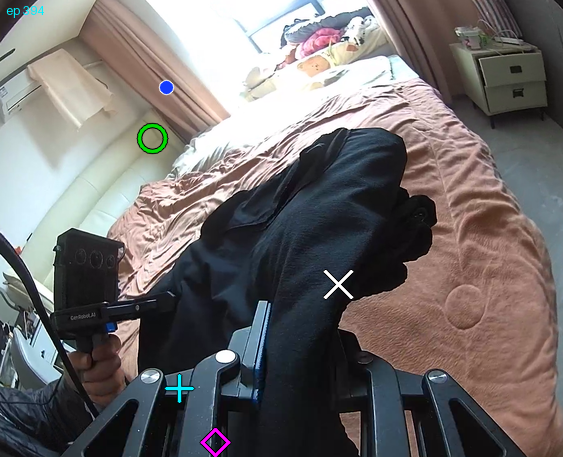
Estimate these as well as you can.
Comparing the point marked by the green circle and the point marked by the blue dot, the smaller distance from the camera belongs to the point marked by the blue dot.
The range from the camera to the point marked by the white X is nine centimetres.
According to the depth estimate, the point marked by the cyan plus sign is six centimetres from the camera.
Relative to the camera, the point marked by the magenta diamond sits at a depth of four centimetres.
